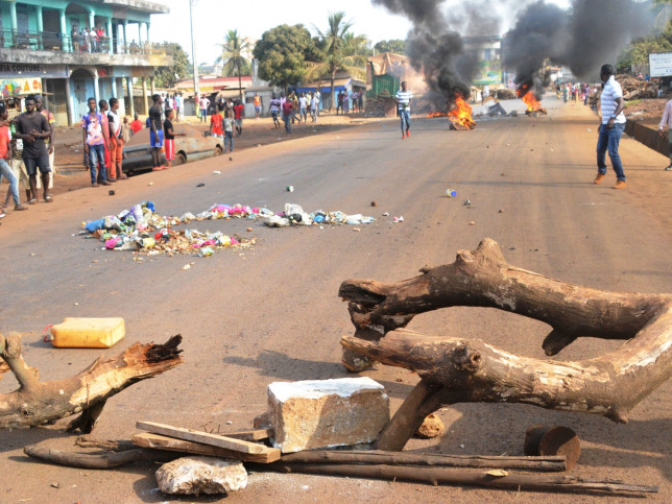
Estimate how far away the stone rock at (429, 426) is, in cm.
413.7
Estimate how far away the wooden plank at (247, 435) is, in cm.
378.0
